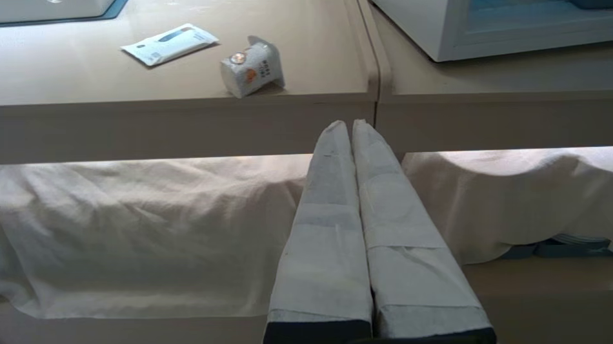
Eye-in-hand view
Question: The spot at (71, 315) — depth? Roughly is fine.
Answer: 0.88 meters

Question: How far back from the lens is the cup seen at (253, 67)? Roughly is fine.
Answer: 0.51 meters

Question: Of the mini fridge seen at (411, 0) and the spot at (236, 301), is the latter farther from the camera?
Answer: Yes

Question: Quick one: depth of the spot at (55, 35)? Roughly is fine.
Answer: 0.71 meters

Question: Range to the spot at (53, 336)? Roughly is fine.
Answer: 0.94 meters

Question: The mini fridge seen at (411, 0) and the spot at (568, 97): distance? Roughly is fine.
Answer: 0.25 meters

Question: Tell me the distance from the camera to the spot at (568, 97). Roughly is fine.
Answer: 0.54 meters

